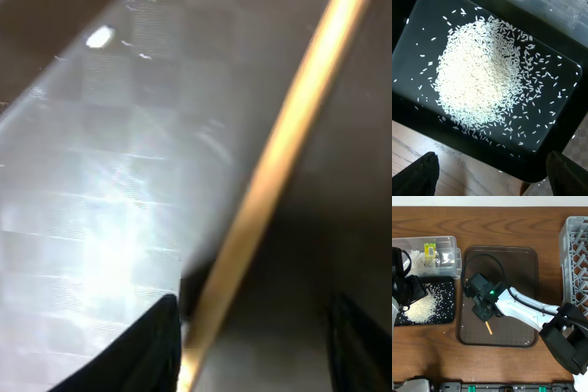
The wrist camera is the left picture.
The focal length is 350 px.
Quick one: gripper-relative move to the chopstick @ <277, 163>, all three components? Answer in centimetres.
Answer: Right: 0.8 cm / up: 4.0 cm / forward: 1.6 cm.
